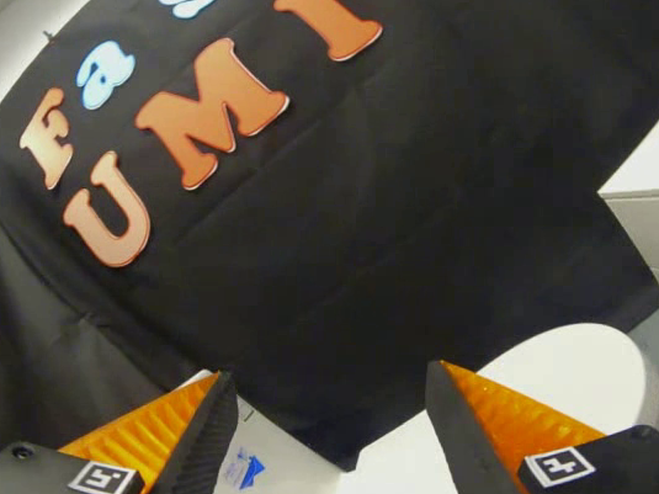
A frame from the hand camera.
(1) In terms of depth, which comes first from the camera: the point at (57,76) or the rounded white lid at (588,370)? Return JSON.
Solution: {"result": "rounded white lid at (588,370)"}
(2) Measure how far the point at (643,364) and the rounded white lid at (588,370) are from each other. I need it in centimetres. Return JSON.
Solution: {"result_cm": 8.3}
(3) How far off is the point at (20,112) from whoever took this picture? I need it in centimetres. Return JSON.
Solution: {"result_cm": 108.5}
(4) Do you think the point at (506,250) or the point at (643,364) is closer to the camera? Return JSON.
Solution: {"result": "point at (643,364)"}
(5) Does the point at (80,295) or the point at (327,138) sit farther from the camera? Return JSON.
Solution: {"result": "point at (80,295)"}
